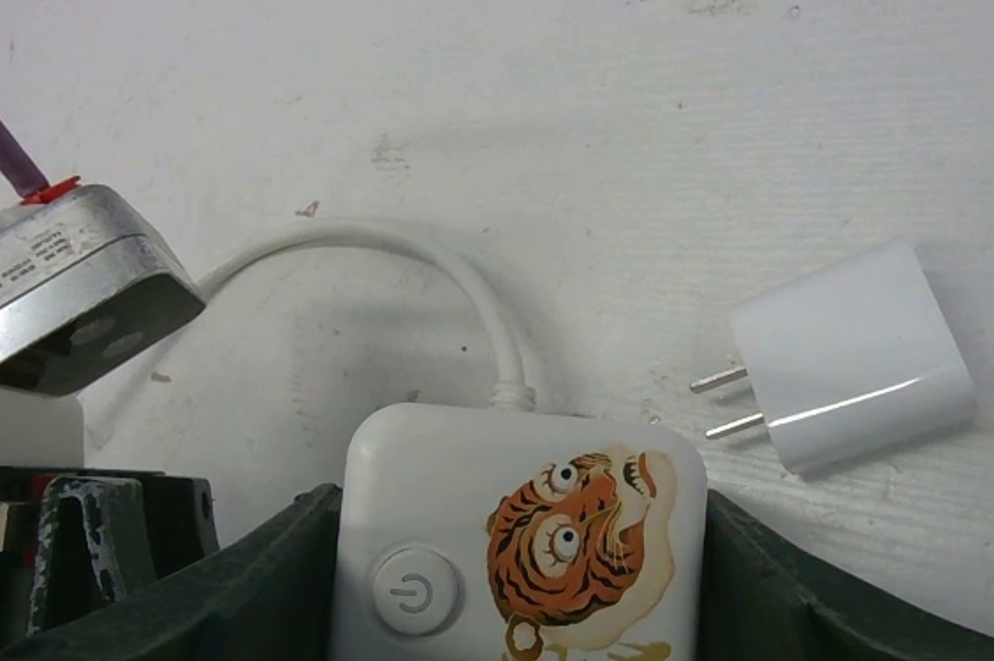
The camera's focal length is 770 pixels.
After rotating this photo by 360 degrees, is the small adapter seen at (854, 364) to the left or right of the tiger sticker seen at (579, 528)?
right
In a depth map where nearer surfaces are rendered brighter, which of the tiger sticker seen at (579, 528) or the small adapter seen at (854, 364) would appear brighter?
the tiger sticker
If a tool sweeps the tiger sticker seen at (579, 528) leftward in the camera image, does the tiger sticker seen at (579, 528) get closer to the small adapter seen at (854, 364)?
no
